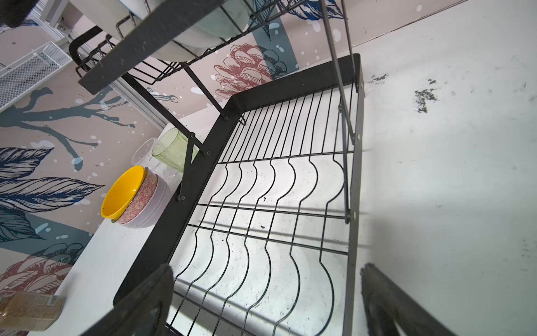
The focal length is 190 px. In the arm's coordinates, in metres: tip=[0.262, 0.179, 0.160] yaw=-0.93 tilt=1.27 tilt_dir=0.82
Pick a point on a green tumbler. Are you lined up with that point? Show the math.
Green tumbler: pixel (171, 148)
Where the gripper would land if lowered vertically: (337, 312)
Error right in the picture ≈ -0.265 m
Error up in the picture ≈ 0.279 m
Picture right, in the arm's axes = (cos(yaw), sin(yaw)) = (cos(-0.93), sin(-0.93)) = (0.598, -0.802)
Picture up, in the arm's axes = (-sin(yaw), cos(yaw)) = (0.802, 0.598)
Move = error right × picture right + error up × picture up = -0.265 × (0.598, -0.802) + 0.279 × (0.802, 0.598) = (0.065, 0.379) m
Goal = tip + move = (0.262, 0.179) + (0.065, 0.379) = (0.327, 0.558) m
Distance to move = √(0.065² + 0.379²) = 0.385 m
Lined up (within 0.02 m)? 0.385 ≥ 0.02, so no
